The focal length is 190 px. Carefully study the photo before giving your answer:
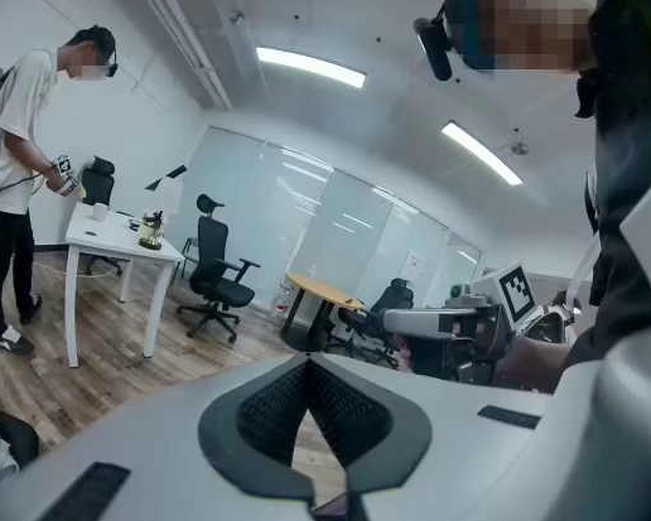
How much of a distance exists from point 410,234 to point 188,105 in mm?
4047

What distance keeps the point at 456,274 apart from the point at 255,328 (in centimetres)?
324.5

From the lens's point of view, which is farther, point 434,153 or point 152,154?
point 434,153

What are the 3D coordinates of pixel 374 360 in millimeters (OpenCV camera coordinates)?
(695, 1382, 2471)

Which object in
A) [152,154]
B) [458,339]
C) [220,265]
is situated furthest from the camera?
[152,154]

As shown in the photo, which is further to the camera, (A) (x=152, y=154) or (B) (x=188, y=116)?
(B) (x=188, y=116)

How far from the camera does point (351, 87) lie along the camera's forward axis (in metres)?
2.23

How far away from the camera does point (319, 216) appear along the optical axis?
2784mm

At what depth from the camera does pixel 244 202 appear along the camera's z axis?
104.44 inches

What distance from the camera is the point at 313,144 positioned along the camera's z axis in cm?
271.3

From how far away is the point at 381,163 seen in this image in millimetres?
2807

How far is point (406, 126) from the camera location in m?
2.64

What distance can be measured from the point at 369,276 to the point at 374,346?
1051 mm

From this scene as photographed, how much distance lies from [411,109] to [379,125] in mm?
607

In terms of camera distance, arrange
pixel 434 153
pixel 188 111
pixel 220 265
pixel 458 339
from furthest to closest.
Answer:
pixel 434 153, pixel 188 111, pixel 220 265, pixel 458 339

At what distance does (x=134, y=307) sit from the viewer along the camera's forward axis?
47.27 inches

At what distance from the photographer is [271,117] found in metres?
2.62

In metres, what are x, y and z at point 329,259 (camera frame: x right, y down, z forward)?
(0.066, -0.018, 2.802)

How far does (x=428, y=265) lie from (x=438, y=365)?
3137 millimetres

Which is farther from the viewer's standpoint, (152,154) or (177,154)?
(177,154)

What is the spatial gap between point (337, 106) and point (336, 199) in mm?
1617

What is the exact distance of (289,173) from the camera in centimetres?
270.9

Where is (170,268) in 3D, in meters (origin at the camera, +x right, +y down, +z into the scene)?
(-0.873, 0.043, 0.883)
